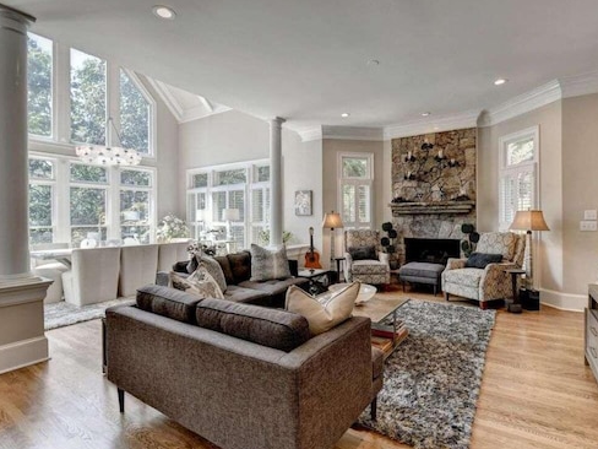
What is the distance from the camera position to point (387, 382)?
2593 mm

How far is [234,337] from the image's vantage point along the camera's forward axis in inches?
67.3

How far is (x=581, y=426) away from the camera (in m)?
2.04

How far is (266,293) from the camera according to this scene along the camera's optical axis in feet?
12.7

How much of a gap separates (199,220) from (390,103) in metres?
5.85

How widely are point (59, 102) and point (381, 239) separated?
723cm

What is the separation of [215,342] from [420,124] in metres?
5.75

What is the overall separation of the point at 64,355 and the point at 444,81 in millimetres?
5168

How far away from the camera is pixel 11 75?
9.63 feet

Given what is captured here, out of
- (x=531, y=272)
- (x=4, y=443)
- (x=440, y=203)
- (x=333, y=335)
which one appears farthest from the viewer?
(x=440, y=203)

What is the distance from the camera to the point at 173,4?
2701mm

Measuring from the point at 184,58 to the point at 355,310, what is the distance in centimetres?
335

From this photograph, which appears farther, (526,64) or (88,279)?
(88,279)

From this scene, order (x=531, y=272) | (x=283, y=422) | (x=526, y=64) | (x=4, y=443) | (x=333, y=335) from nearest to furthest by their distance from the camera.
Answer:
1. (x=283, y=422)
2. (x=333, y=335)
3. (x=4, y=443)
4. (x=526, y=64)
5. (x=531, y=272)

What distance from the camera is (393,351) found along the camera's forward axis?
3152 mm

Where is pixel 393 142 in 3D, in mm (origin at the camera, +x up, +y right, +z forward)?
(1597, 1866, 6523)

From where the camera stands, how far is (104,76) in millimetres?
7982

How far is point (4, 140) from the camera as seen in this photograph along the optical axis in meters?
2.94

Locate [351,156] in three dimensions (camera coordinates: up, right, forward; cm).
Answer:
(136, 105, 670)

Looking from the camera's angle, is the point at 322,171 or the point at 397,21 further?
the point at 322,171

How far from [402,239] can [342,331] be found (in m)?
4.99

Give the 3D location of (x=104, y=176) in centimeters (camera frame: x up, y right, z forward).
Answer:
(114, -453, 809)

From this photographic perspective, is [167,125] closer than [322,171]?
No
